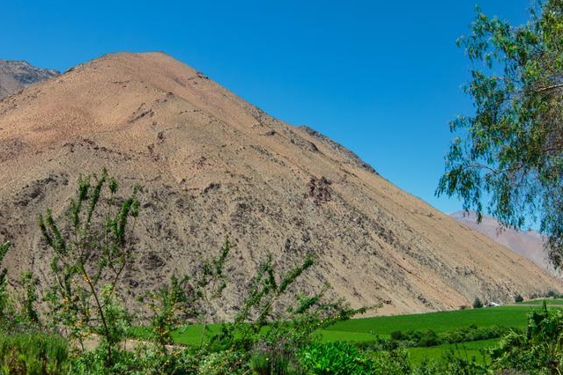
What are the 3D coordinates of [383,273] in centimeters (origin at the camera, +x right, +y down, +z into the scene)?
(935, 789, 5617)

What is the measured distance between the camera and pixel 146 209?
166ft

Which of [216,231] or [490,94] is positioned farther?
[216,231]

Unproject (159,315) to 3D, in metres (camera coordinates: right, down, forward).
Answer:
(-1.89, 1.99, 9.39)

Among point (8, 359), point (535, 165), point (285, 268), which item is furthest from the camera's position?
point (285, 268)

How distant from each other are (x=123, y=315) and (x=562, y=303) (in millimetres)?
66446

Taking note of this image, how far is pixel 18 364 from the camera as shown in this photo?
22.1ft

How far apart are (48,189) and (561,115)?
1752 inches

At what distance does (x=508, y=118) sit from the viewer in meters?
13.0

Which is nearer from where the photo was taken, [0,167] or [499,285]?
[0,167]

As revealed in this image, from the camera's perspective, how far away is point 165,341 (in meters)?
8.98

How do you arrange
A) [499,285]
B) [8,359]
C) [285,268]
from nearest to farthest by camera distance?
[8,359], [285,268], [499,285]

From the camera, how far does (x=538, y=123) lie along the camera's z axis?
1242 centimetres

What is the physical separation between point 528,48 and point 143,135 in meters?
51.6

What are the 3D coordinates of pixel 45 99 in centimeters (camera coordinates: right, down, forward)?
(-2672, -999, 6919)

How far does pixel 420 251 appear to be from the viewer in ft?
214

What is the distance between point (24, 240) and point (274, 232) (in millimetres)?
20321

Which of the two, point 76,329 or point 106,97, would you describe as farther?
point 106,97

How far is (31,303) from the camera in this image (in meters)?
9.26

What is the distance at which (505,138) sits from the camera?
43.0 ft

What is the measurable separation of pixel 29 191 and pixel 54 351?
45087 millimetres

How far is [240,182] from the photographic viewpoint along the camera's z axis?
5761cm

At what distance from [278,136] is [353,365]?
6942 cm
